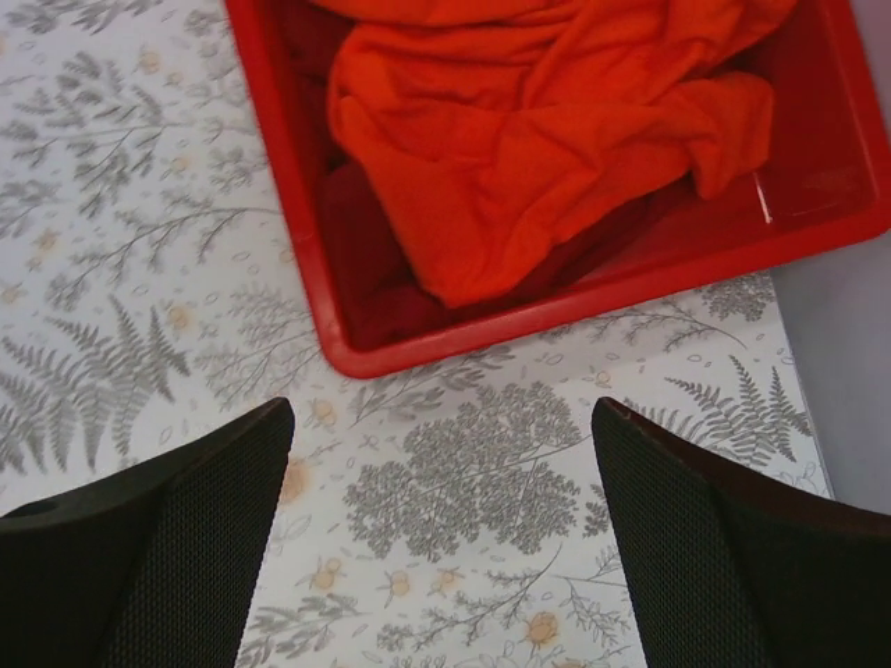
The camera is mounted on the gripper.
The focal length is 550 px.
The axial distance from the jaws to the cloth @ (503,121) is 20.5 cm.
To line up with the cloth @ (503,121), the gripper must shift right.
